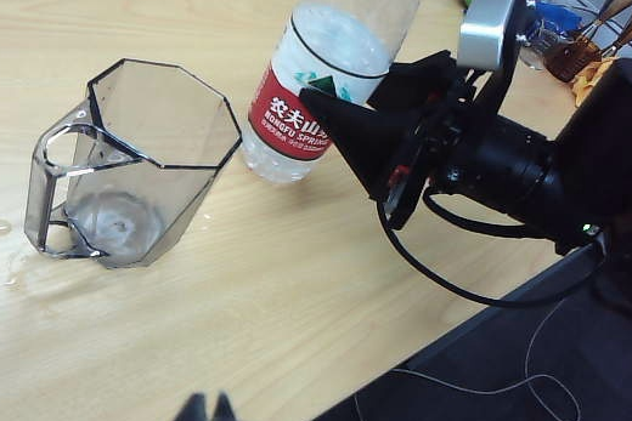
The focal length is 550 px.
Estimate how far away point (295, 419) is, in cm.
32.0
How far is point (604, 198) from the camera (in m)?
0.32
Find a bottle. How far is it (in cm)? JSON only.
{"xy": [332, 49], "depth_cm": 34.8}
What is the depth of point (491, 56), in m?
0.30
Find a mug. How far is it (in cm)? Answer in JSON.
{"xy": [137, 164], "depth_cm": 25.5}
